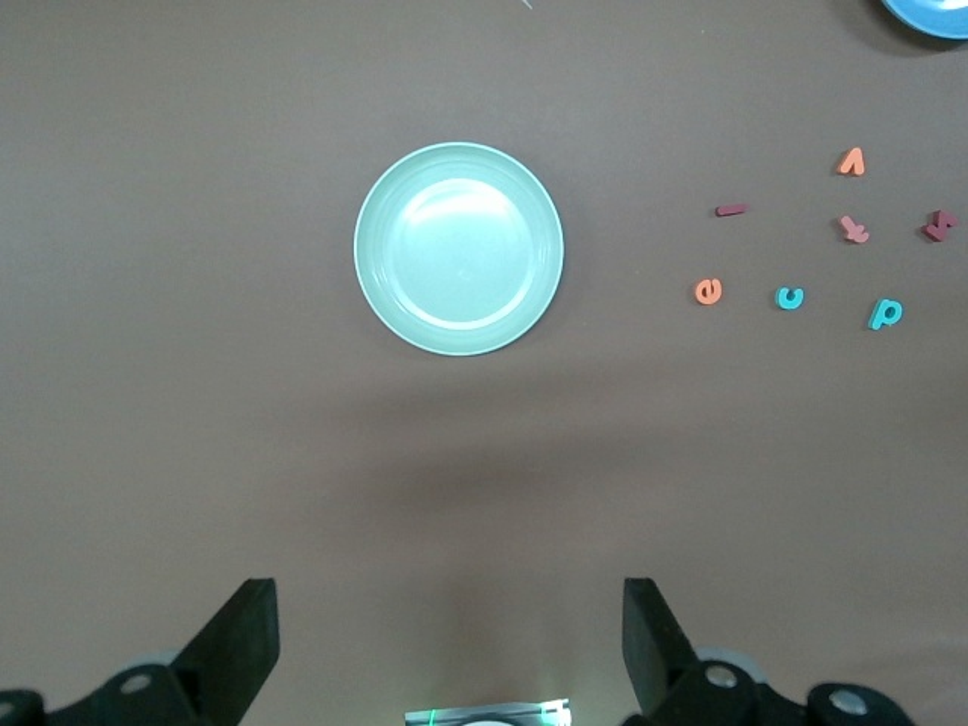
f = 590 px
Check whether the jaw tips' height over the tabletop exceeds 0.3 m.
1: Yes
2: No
1
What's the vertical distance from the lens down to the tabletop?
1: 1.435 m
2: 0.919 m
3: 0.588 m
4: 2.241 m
3
